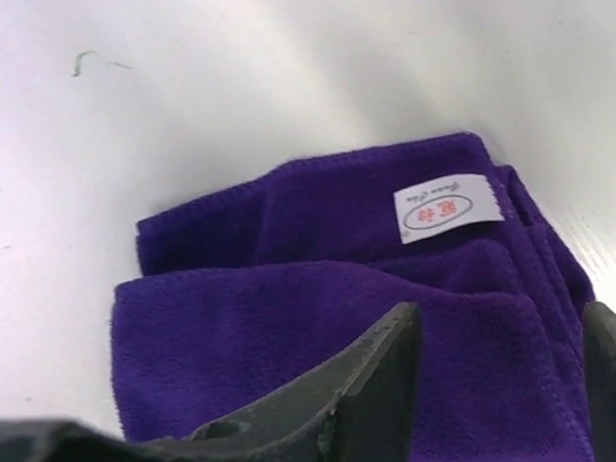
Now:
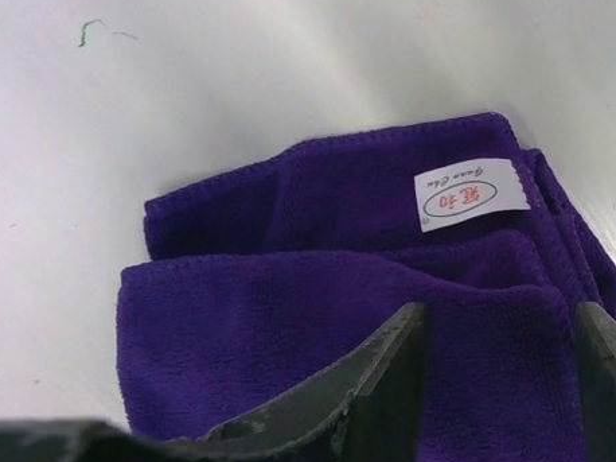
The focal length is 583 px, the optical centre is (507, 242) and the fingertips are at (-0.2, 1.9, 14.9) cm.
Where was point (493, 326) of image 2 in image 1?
[470, 325]
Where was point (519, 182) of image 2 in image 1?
[493, 195]
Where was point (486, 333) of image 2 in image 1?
[464, 332]
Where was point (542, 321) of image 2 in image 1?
[516, 319]
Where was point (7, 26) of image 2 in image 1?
[6, 58]
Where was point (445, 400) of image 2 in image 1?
[425, 394]
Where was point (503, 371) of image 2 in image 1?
[480, 366]
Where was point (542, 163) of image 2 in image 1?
[514, 178]
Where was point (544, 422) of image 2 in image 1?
[518, 410]
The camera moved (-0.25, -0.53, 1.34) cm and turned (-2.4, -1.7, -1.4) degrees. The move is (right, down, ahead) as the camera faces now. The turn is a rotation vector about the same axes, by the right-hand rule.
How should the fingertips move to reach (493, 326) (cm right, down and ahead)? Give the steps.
In image 1: (470, 325)
Lens distortion: small
Corrected for the turn = (470, 325) rotated by (2.4, 1.7, 1.4) degrees = (486, 299)
Parallax in y = 299 - 326 = -27 px
Pixels from centre = 299 - 242 = 57 px
Depth = (focal length * move down - pixels from centre * move ahead) / parallax = (583 * (-0.53) - 57 * 1.34) / (-27) = (-308.99 - 76.38) / (-27) = -385.37 / (-27) = 14.3 cm
Right of the camera = (x - centre x) * depth / focal length = (493 - 507) * 14.3 / 583 = -0.3 cm
Down from the camera = (y - centre y) * depth / focal length = (326 - 242) * 14.3 / 583 = 2.1 cm
From the fingertips = (right, down, depth) - fingertips = (-0.3, 2.1, 14.3) - (-0.2, 1.9, 14.9) = (-0.1, 0.2, -0.6) cm
Is that point where the fingertips would close? yes
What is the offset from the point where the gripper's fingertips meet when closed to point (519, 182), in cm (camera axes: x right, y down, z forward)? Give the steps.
In image 1: (493, 195)
Lens distortion: small, but there's too little parallax to triangulate reliably
Estimated depth ≈ 19.3 cm
Right of the camera = (x - centre x) * depth / focal length = (519 - 507) * 19.3 / 583 = 0.4 cm
Down from the camera = (y - centre y) * depth / focal length = (182 - 242) * 19.3 / 583 = -2.0 cm
From the fingertips = (right, down, depth) - fingertips = (0.4, -2.0, 19.3) - (-0.2, 1.9, 14.9) = (0.6, -3.9, 4.4) cm
Is that point where the fingertips would close? no
